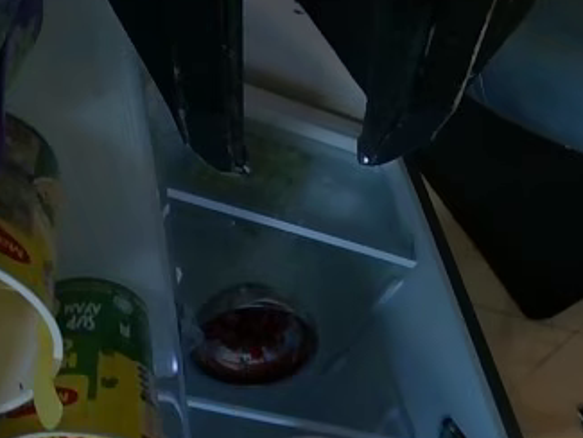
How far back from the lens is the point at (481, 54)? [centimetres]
8.3 centimetres

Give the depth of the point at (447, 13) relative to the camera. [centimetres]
7.7 centimetres

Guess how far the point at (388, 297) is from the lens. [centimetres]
93.4 centimetres

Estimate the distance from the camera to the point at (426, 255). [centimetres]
89.7 centimetres

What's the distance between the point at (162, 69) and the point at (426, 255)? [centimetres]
83.4 centimetres

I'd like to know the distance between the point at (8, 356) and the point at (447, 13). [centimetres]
22.4 centimetres

